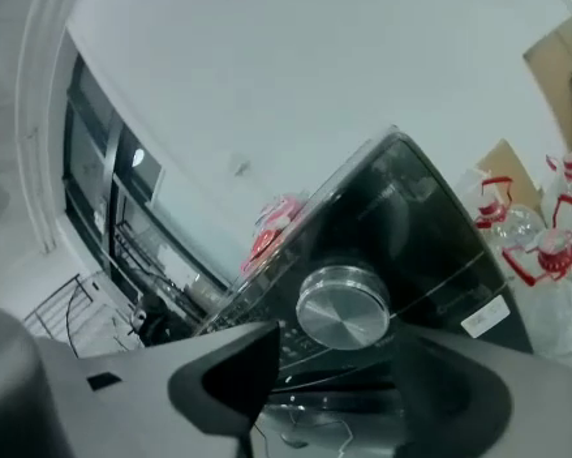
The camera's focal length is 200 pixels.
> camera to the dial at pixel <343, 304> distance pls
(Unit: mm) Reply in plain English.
From the lens, the dial at pixel <343, 304> is about 109 mm away.
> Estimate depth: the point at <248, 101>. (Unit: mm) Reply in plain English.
Along the camera's viewing axis, the point at <248, 101> is 821 mm out.
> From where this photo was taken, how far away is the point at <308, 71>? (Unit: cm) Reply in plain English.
Looking through the camera, the point at <308, 71> is about 67.4 cm away.
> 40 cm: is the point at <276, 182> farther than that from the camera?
Yes
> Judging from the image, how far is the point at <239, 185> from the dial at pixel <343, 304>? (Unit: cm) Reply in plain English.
The segment joining the point at <239, 185> and the dial at pixel <343, 304> has a length of 100.1 cm.
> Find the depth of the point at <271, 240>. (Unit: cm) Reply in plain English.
Seen from the camera, the point at <271, 240> lies at a depth of 38.6 cm.
